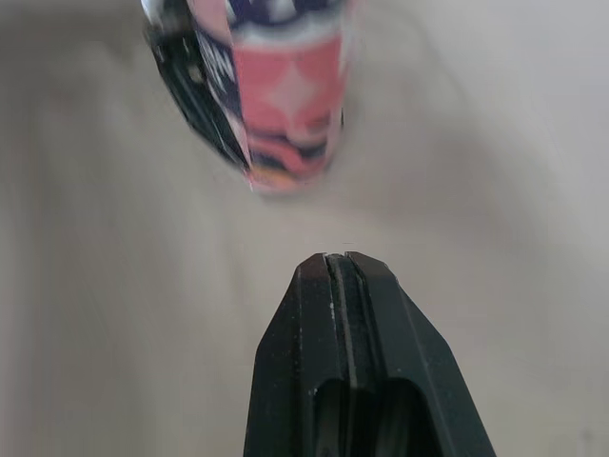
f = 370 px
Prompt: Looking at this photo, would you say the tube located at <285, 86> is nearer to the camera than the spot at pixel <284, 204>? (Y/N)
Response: Y

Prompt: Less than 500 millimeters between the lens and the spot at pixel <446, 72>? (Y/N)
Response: Y

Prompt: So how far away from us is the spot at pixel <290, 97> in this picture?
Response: Its depth is about 13.9 centimeters.

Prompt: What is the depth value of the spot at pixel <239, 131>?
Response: 16.3 centimeters.

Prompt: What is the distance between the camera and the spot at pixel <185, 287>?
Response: Its depth is about 18.6 centimeters.

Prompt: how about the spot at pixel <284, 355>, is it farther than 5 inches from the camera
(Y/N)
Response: N

